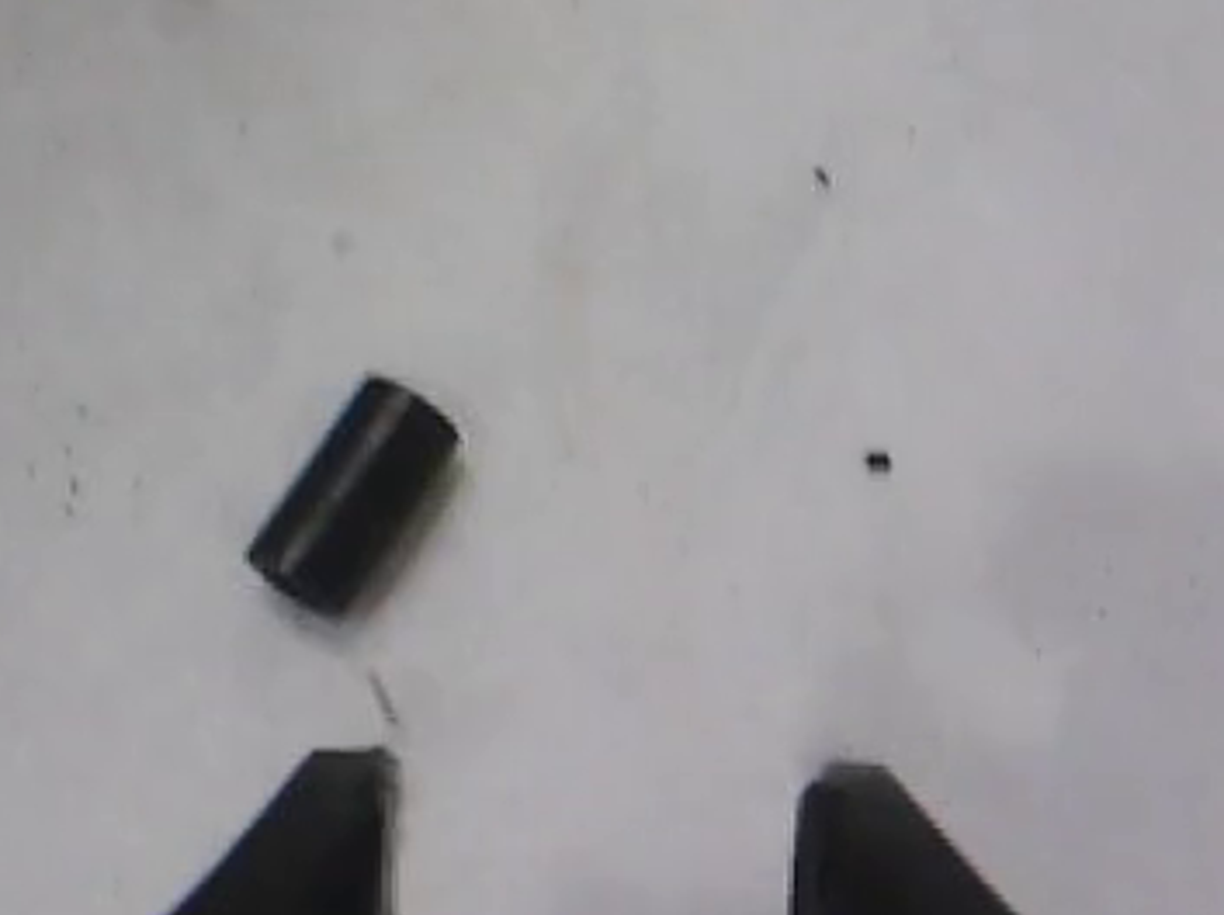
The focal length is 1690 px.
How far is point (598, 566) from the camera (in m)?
0.266
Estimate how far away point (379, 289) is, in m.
0.276
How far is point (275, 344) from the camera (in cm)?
27.3
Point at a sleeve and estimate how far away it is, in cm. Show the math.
Pixel: (351, 493)
Edges: (292, 598), (429, 398)
Size in pixels = √((429 - 292)² + (598 - 398)²) = 242 px
True size ≈ 3.7 cm
Distance = focal length · true size / size in pixels = 1690 · 3.7 / 242 = 25.8 cm
